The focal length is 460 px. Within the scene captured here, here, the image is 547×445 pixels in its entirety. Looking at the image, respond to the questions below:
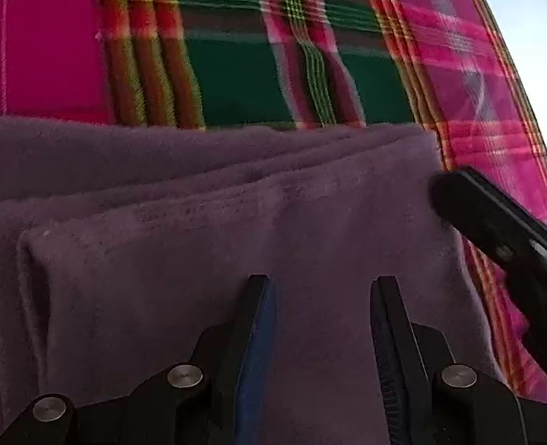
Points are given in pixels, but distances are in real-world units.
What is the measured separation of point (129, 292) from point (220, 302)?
0.025m

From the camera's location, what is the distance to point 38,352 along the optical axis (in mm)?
87

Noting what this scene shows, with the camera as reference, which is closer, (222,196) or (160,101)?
(222,196)

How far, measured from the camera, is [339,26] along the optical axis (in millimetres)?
198

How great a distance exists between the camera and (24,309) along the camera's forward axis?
8.8cm

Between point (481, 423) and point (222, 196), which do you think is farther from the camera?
point (222, 196)

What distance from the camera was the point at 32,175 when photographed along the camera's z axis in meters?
0.094

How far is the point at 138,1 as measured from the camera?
0.461 ft

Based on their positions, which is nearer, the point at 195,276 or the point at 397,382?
the point at 397,382

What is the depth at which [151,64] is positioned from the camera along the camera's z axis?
139 mm

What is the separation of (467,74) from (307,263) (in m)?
0.197

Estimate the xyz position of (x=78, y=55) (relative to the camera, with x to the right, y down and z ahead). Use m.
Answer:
(-0.062, -0.049, 0.125)

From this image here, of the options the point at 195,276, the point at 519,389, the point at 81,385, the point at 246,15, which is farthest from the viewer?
the point at 519,389

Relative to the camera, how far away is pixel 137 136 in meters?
0.109

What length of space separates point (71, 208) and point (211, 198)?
36 millimetres

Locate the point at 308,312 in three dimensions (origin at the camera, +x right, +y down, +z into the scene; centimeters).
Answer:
(1.0, 2.7, 13.6)

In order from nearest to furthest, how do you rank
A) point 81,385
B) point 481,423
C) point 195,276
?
point 481,423 < point 81,385 < point 195,276

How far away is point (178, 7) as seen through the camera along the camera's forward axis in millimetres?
149

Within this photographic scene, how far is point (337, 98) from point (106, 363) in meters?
0.138

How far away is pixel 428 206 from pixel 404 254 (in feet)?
0.075

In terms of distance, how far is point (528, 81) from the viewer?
1259 mm

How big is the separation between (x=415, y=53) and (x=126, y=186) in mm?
187

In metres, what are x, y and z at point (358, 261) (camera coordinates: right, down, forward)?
(0.028, 0.013, 0.149)
